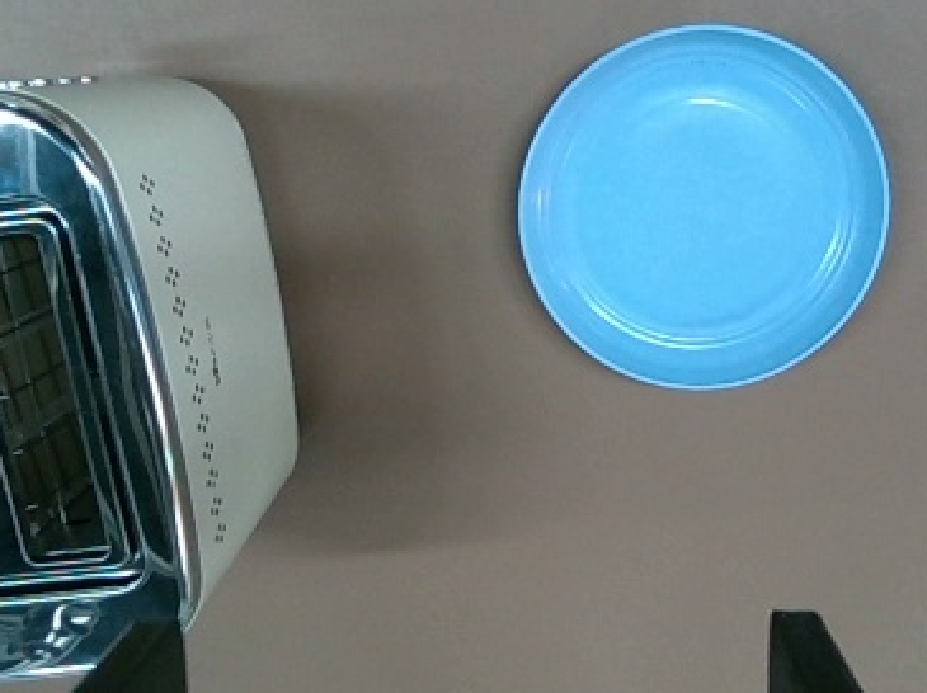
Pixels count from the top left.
Query: Moving sideways at a steady speed, the toaster would exit the picture slowest by heading which way, left or right?
Result: Right.
Query: If a tool sits on the left side of the toaster in the camera's view and pushes it sideways, will the toaster move away from the gripper?
Result: No.
